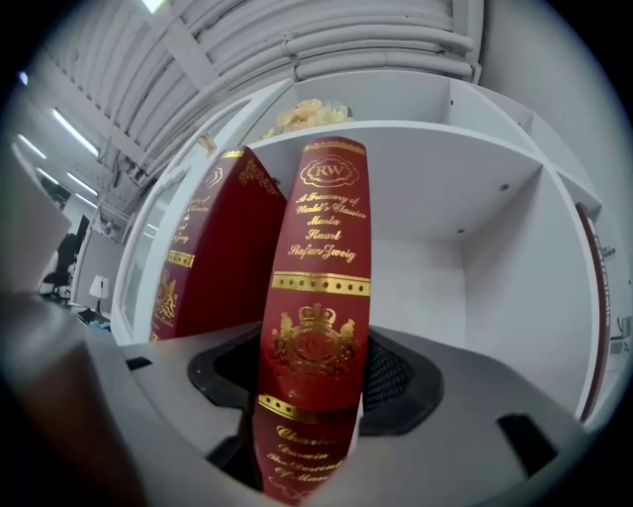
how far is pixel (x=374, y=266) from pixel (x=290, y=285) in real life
About 263 mm.
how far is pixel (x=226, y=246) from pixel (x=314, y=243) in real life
About 75 mm.
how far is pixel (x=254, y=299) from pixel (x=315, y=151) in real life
About 140 mm.
